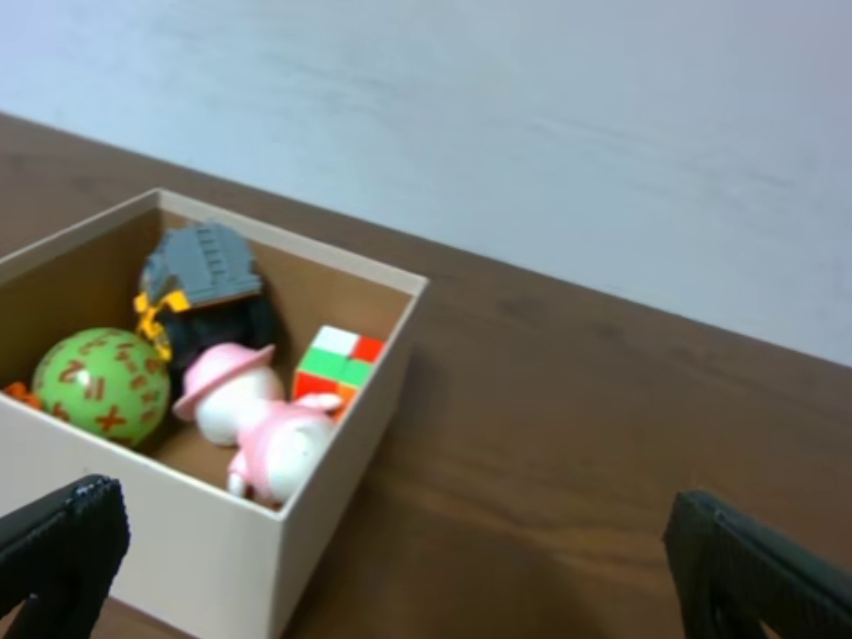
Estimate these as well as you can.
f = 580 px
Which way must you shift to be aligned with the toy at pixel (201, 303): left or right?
left

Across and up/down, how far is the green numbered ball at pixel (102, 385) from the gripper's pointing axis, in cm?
13.5 centimetres left / 6.8 centimetres down

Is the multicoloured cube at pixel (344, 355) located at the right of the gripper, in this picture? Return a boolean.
false

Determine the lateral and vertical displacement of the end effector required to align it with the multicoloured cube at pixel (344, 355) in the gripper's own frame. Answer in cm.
2.9 centimetres left / 8.6 centimetres down

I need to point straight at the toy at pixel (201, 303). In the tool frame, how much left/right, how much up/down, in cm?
9.9 centimetres left / 4.5 centimetres down

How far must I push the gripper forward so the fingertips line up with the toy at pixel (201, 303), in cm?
20.0 centimetres

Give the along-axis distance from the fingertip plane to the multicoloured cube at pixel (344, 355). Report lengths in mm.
222 millimetres

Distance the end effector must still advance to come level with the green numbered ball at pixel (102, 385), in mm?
157 millimetres

